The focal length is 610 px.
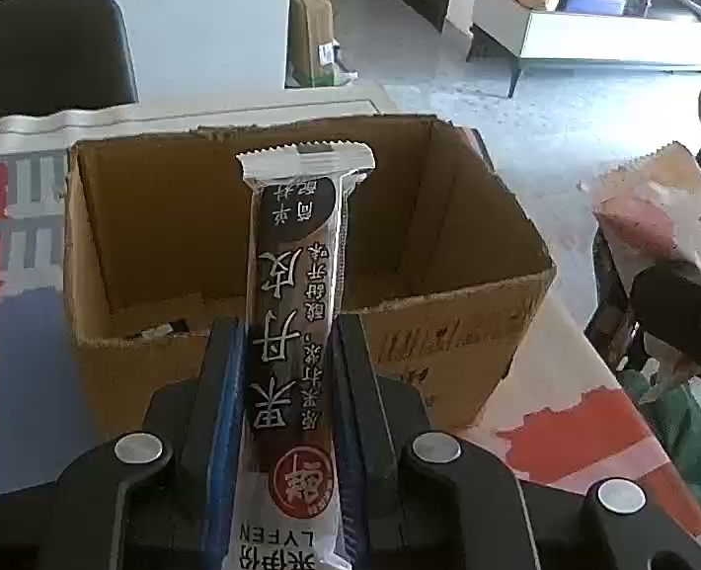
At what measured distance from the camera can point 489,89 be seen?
7.676 ft

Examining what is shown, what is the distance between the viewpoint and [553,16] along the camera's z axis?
2.059 m

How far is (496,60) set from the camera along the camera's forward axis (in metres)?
2.551

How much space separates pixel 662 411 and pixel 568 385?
0.197 metres

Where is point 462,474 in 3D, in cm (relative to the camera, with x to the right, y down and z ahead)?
(1.5, 2.6, 7.9)

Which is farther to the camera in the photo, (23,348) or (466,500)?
(23,348)

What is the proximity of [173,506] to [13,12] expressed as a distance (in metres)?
0.703

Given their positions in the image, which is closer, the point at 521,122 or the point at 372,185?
the point at 372,185

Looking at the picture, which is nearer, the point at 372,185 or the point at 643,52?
the point at 372,185

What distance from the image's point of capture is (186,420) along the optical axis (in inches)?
3.84

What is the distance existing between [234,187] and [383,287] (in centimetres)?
14.7

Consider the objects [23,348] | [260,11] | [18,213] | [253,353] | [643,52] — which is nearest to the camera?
[253,353]

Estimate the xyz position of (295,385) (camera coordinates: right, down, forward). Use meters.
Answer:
(-0.010, 0.020, 0.116)

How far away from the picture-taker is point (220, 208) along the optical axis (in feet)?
1.218

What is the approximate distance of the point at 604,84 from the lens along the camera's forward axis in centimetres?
254.5

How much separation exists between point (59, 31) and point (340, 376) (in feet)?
2.183

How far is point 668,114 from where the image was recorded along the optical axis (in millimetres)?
2433

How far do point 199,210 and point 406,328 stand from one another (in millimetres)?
165

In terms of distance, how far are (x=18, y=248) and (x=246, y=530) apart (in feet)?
1.414

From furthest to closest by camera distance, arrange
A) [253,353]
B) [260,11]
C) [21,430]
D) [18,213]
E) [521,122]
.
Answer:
[521,122] → [260,11] → [18,213] → [21,430] → [253,353]

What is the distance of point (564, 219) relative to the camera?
1.797m

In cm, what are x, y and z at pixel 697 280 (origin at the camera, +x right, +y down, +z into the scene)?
(8.3, 0.2, 12.8)

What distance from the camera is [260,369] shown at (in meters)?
0.117
